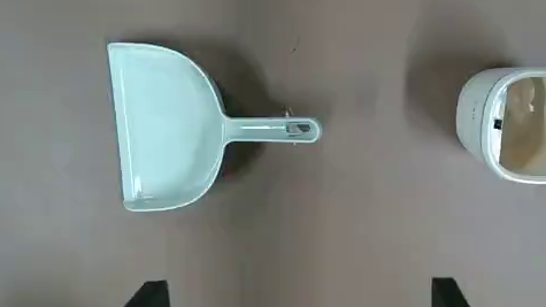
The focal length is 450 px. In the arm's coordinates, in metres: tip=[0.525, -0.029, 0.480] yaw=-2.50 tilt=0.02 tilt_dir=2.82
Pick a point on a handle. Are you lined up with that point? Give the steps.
Handle: at (277, 130)
Spot straight below the gripper: (319, 125)
Offset right in the image ≈ -0.054 m
Offset up in the image ≈ -0.006 m
Image right, in the arm's axes = (cos(yaw), sin(yaw)) = (cos(-2.50), sin(-2.50)) = (-0.801, -0.598)
Image up, in the arm's axes = (-sin(yaw), cos(yaw)) = (0.598, -0.801)
Move = offset right × image right + offset up × image up = -0.054 × (-0.801, -0.598) + (-0.006) × (0.598, -0.801) = (0.040, 0.037) m
Target = tip + move = (0.525, -0.029) + (0.040, 0.037) = (0.565, 0.008) m
Distance to move = √(0.040² + 0.037²) = 0.054 m
Lined up (within 0.02 m)? 0.054 ≥ 0.02, so no
